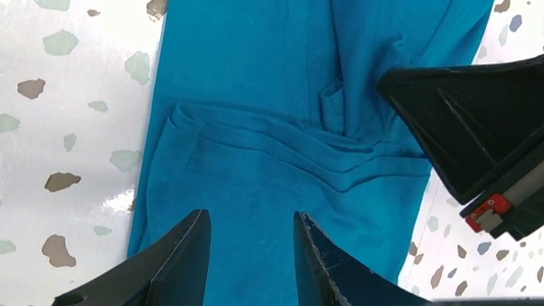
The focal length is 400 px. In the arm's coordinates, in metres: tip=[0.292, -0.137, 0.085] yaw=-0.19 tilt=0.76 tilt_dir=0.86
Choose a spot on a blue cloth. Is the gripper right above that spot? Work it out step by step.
Blue cloth: pixel (301, 1)
Going straight down, the gripper lands at: (197, 174)
Offset right in the image ≈ 0.061 m
Offset up in the image ≈ 0.092 m
Image right, in the arm's axes = (cos(yaw), sin(yaw)) = (cos(-0.19), sin(-0.19)) = (0.982, -0.189)
Image up, in the arm's axes = (-sin(yaw), cos(yaw)) = (0.189, 0.982)
Move = offset right × image right + offset up × image up = 0.061 × (0.982, -0.189) + 0.092 × (0.189, 0.982) = (0.077, 0.079) m
New position = tip + move = (0.292, -0.137) + (0.077, 0.079) = (0.369, -0.058) m
Length of the move = √(0.077² + 0.079²) = 0.110 m
Lined up (within 0.02 m)? 0.110 ≥ 0.02, so no
